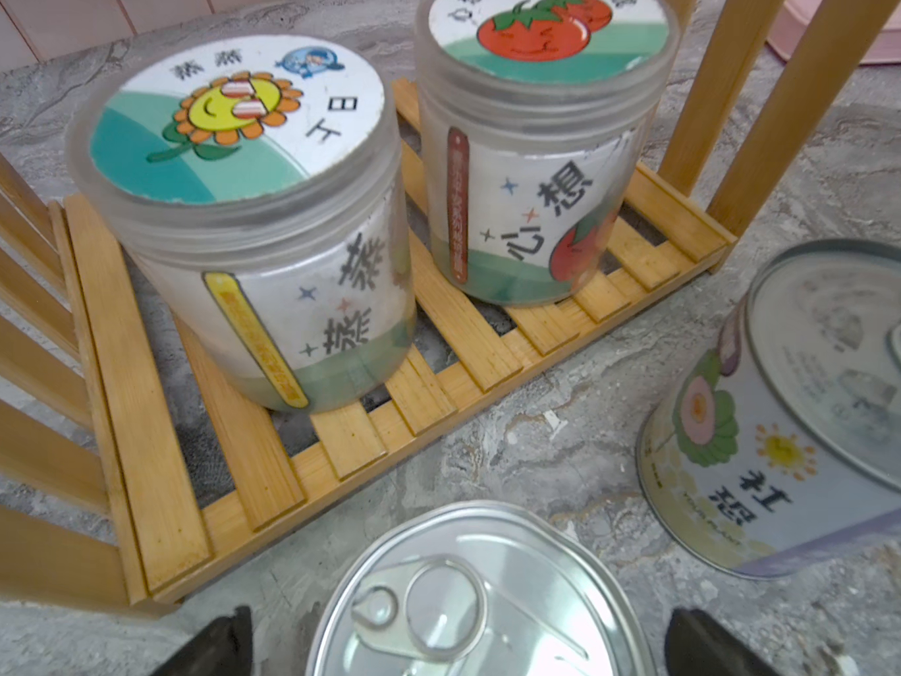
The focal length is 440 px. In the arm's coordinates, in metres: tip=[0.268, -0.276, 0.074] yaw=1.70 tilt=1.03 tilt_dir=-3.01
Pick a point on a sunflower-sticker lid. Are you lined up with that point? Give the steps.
Sunflower-sticker lid: at (243, 113)
Going straight down, the gripper lands at: (459, 628)
Gap right in the image ≈ -0.054 m
Gap up in the image ≈ 0.104 m
Image right, in the arm's axes = (cos(yaw), sin(yaw)) = (cos(1.70), sin(1.70)) = (-0.129, 0.992)
Image up, in the arm's axes = (-sin(yaw), cos(yaw)) = (-0.992, -0.129)
Move = gap right × image right + gap up × image up = -0.054 × (-0.129, 0.992) + 0.104 × (-0.992, -0.129) = (-0.096, -0.067) m
Goal = tip + move = (0.268, -0.276) + (-0.096, -0.067) = (0.172, -0.343) m
Distance to move = √((-0.096)² + (-0.067)²) = 0.117 m
Lined up (within 0.02 m)? 0.117 ≥ 0.02, so no
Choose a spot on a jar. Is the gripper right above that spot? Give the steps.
Jar: at (234, 151)
Going straight down, the gripper lands at: (459, 628)
Gap right in the image ≈ -0.053 m
Gap up in the image ≈ 0.090 m
Image right, in the arm's axes = (cos(yaw), sin(yaw)) = (cos(1.70), sin(1.70)) = (-0.129, 0.992)
Image up, in the arm's axes = (-sin(yaw), cos(yaw)) = (-0.992, -0.129)
Move = gap right × image right + gap up × image up = -0.053 × (-0.129, 0.992) + 0.090 × (-0.992, -0.129) = (-0.082, -0.064) m
Goal = tip + move = (0.268, -0.276) + (-0.082, -0.064) = (0.186, -0.340) m
Distance to move = √((-0.082)² + (-0.064)²) = 0.104 m
Lined up (within 0.02 m)? 0.104 ≥ 0.02, so no
